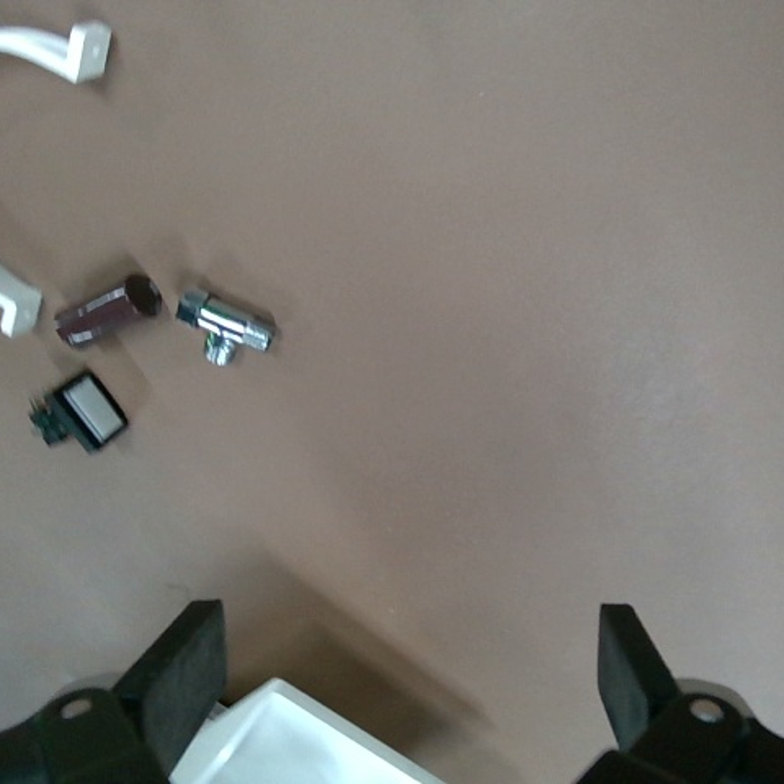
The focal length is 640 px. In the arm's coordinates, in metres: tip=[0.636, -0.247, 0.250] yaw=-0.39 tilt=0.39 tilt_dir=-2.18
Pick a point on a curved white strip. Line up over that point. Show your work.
Curved white strip: pixel (77, 57)
Where the gripper would land: (469, 313)
Error right in the image: about -0.202 m
Error up in the image: about 0.145 m
Image right, in the arm's axes = (cos(yaw), sin(yaw)) = (cos(-0.39), sin(-0.39)) = (0.925, -0.380)
Image up, in the arm's axes = (-sin(yaw), cos(yaw)) = (0.380, 0.925)
Move = error right * image right + error up * image up = -0.202 * (0.925, -0.380) + 0.145 * (0.380, 0.925) = (-0.132, 0.211) m
Goal = tip + move = (0.636, -0.247) + (-0.132, 0.211) = (0.504, -0.036) m
Length of the move = sqrt((-0.132)^2 + 0.211^2) = 0.249 m
Lined up before moving (within 0.02 m)? 0.249 >= 0.02, so no
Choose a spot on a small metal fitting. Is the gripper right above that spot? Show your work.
Small metal fitting: pixel (234, 327)
Where the gripper would land: (469, 313)
Error right in the image: about -0.146 m
Error up in the image: about -0.006 m
Image right, in the arm's axes = (cos(yaw), sin(yaw)) = (cos(-0.39), sin(-0.39)) = (0.925, -0.380)
Image up, in the arm's axes = (-sin(yaw), cos(yaw)) = (0.380, 0.925)
Move = error right * image right + error up * image up = -0.146 * (0.925, -0.380) + (-0.006) * (0.380, 0.925) = (-0.137, 0.050) m
Goal = tip + move = (0.636, -0.247) + (-0.137, 0.050) = (0.499, -0.197) m
Length of the move = sqrt((-0.137)^2 + 0.050^2) = 0.146 m
Lined up (within 0.02 m)? 0.146 >= 0.02, so no
